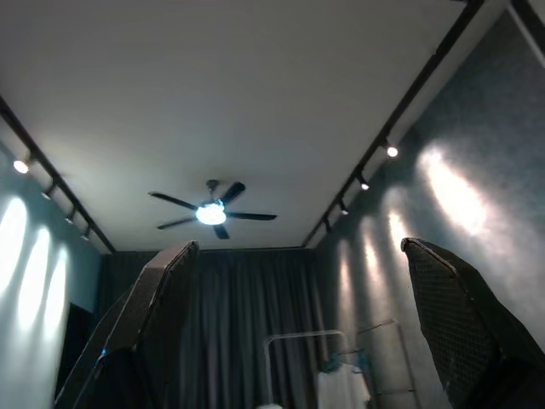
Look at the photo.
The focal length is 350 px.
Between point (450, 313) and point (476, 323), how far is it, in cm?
about 1.0 cm
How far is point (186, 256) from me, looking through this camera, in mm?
about 98 mm
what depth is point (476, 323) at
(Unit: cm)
about 7.5 cm
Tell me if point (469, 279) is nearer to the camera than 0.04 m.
no
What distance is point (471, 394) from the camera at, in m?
about 0.073 m
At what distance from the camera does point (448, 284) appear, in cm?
about 8.8 cm
